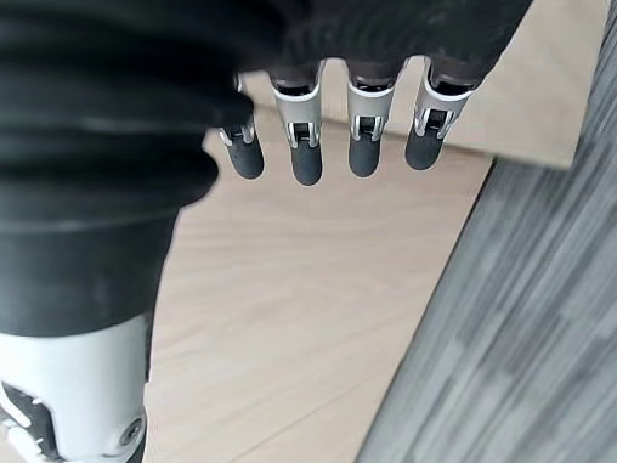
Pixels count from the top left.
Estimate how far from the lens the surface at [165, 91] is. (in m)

Around 0.050 m.

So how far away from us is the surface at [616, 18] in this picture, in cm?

Its depth is about 56.8 cm.

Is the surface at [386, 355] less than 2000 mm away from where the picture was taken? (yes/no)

Yes

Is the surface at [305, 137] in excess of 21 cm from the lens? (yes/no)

No

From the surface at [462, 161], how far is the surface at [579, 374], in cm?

Around 39.5 cm.

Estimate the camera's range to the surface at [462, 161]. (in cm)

61.5 cm from the camera.

